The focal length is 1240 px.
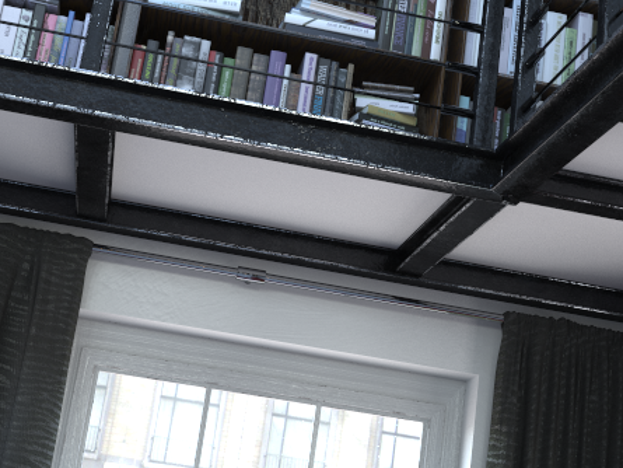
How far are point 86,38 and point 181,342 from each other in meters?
1.19

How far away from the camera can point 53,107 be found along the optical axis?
8.27ft

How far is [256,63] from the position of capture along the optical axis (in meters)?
3.36

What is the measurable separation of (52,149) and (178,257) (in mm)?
568

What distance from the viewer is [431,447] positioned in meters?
3.58

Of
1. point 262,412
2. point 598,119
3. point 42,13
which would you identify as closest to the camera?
point 598,119

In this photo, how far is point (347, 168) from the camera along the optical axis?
264cm

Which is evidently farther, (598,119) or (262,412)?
(262,412)

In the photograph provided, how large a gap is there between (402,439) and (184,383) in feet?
2.13

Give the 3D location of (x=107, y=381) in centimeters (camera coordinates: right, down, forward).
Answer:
(-57, 41, 349)

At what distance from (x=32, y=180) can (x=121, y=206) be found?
0.82ft

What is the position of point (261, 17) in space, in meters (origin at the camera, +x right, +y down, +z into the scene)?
(-0.15, -0.64, 3.67)

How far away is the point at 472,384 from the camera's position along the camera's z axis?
3.58 m

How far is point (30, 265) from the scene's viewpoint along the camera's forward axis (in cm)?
330

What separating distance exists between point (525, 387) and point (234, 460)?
84 centimetres

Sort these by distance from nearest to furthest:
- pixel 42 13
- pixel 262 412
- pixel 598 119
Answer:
pixel 598 119 < pixel 42 13 < pixel 262 412

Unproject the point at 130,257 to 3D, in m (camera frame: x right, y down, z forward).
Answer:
(-0.49, 0.06, 3.36)

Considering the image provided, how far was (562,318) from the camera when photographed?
352 cm

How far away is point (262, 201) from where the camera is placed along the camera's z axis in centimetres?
322

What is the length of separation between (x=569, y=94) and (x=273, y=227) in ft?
4.30

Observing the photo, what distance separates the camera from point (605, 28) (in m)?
2.17

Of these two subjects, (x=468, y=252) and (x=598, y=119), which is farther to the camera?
(x=468, y=252)
